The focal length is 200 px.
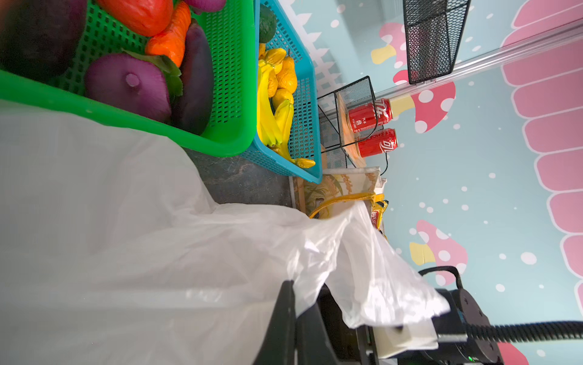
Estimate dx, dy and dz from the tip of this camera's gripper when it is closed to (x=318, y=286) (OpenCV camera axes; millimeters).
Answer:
(12, -2, 2)

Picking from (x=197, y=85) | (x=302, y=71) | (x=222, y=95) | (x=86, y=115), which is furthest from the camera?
(x=302, y=71)

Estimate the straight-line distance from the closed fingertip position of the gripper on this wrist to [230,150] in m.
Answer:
0.185

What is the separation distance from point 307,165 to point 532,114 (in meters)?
0.724

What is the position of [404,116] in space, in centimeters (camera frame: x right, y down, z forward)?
(42.5, -21.9, 79.7)

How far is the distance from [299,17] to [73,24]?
44.4 cm

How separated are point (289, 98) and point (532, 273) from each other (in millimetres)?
812

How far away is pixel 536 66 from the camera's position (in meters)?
0.629

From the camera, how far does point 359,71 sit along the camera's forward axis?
698 millimetres

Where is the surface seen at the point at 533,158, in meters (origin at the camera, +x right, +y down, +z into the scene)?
(0.705, -0.049, 0.603)

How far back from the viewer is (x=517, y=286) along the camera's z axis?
1.903 feet

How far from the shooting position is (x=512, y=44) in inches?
25.32

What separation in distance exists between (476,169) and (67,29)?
93.4 centimetres

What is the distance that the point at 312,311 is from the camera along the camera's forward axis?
7.3 cm

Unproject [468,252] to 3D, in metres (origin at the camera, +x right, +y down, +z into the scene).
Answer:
(0.547, 0.225, 0.642)

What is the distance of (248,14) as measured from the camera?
12.77 inches

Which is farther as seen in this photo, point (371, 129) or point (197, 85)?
point (371, 129)

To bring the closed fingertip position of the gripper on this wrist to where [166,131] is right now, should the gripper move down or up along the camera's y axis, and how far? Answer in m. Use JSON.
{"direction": "up", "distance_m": 0.089}

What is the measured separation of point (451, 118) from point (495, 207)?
30.2cm

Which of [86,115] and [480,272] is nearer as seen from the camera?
[86,115]

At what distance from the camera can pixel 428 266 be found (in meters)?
0.688

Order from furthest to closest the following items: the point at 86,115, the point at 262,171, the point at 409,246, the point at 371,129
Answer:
the point at 409,246
the point at 371,129
the point at 262,171
the point at 86,115

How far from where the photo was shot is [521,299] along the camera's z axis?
57.3cm

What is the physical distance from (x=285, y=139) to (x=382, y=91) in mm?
525

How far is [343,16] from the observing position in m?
0.507

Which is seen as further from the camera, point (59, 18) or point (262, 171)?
point (262, 171)

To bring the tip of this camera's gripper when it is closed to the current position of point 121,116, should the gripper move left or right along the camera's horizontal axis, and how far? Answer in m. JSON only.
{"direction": "left", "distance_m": 0.134}
